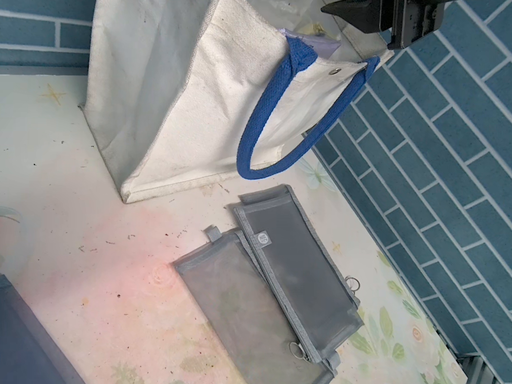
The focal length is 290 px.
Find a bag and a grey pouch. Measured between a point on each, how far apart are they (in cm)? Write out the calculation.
Bag: pixel (189, 117), depth ≈ 29.1 cm
Grey pouch: pixel (218, 270), depth ≈ 37.6 cm
Difference across the image ≈ 15.8 cm
Depth difference = 37.6 - 29.1 = 8.5 cm
Total distance = √(difference across the image² + depth difference²) = √(15.8² + 8.5²) = 17.9 cm
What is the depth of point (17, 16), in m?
0.36
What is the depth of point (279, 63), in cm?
25.1
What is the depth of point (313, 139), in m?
0.40
